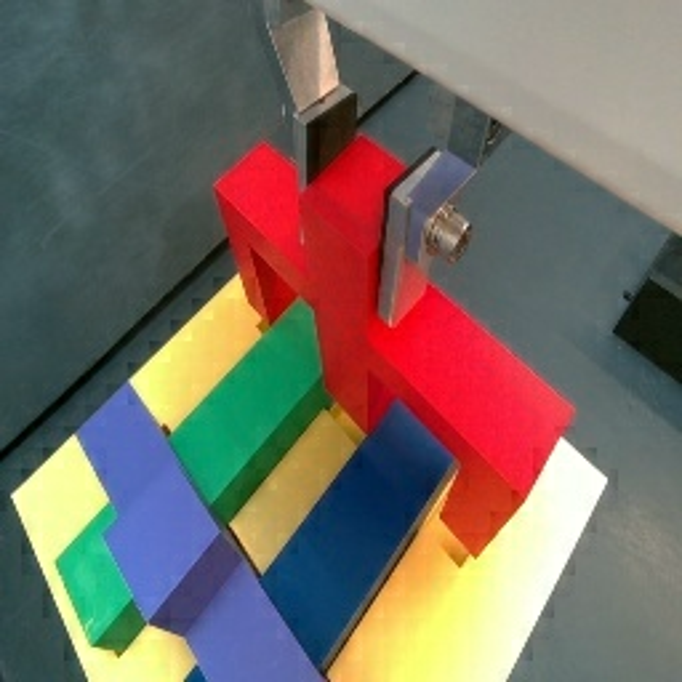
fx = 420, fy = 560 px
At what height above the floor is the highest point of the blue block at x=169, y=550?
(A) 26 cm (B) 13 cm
B
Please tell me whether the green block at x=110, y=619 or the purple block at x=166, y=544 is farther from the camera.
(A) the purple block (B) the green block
B
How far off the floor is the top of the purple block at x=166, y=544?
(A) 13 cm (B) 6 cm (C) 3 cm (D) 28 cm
A
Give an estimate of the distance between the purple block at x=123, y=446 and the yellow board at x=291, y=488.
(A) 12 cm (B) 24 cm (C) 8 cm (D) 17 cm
C
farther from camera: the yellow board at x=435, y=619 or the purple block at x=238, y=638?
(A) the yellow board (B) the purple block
A
